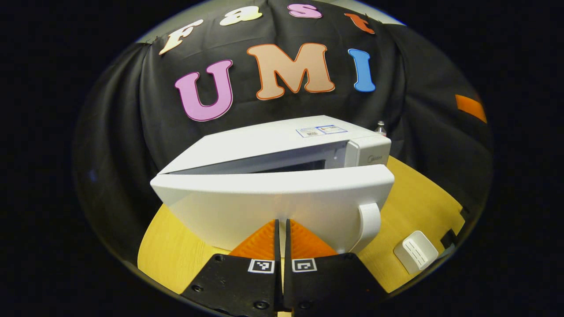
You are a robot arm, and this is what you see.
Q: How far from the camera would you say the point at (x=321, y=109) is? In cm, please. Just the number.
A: 55.1
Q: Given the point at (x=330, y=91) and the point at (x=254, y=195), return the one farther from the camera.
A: point at (x=330, y=91)
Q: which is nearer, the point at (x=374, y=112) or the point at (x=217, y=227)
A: point at (x=217, y=227)
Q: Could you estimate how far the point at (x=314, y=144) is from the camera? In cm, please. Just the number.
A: 17.2
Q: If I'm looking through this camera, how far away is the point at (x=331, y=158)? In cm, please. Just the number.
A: 18.4
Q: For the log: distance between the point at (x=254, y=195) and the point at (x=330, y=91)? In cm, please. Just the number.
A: 59.0
